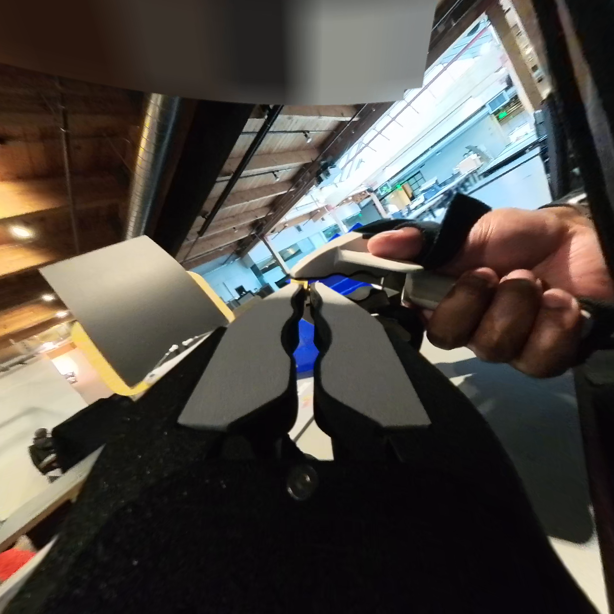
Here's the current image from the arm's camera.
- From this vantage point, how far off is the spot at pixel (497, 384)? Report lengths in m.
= 0.217
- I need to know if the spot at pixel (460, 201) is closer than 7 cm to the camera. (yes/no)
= no
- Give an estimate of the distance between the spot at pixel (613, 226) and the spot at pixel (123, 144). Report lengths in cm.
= 425.9
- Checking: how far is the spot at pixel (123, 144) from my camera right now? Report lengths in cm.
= 309.8
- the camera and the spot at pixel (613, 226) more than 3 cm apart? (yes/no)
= yes
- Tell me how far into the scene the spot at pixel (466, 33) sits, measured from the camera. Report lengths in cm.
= 413.6
